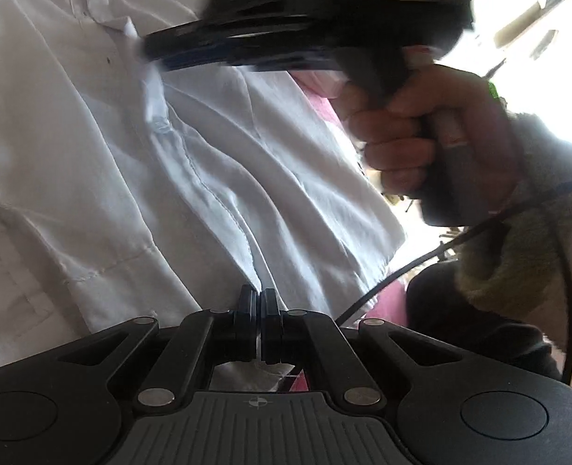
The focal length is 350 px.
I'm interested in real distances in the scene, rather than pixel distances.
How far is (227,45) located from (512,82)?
2.71 meters

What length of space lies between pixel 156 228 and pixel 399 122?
0.430ft

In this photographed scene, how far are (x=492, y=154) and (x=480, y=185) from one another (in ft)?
0.06

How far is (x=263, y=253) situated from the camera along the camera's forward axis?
7.46 inches

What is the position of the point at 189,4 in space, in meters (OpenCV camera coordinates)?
(-0.097, -0.237, 0.300)

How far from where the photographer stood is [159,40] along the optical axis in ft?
0.56

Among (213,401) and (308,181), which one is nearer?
(213,401)

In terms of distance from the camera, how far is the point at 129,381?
0.07 meters

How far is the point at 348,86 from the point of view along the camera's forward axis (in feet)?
0.58

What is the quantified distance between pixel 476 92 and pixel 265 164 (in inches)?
5.46

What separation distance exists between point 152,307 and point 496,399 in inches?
4.62

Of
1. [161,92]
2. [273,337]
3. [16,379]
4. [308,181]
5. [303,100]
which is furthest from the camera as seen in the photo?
[303,100]

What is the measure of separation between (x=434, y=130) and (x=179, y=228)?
13.8 cm

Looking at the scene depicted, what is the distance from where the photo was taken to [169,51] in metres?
0.18

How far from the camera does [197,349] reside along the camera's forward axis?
7.9 cm

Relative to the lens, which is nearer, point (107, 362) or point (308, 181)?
point (107, 362)

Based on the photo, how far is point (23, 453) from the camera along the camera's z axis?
0.121ft

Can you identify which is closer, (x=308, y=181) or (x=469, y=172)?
(x=469, y=172)

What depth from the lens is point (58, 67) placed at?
0.15 metres

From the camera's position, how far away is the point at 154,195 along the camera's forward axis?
0.524 feet

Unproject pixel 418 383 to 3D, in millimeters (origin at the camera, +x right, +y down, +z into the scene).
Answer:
(28, 31, 65)

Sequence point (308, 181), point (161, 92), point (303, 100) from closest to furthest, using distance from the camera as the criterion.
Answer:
point (161, 92) → point (308, 181) → point (303, 100)

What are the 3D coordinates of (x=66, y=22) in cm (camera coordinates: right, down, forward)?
(-15.6, -15.1, 18.3)
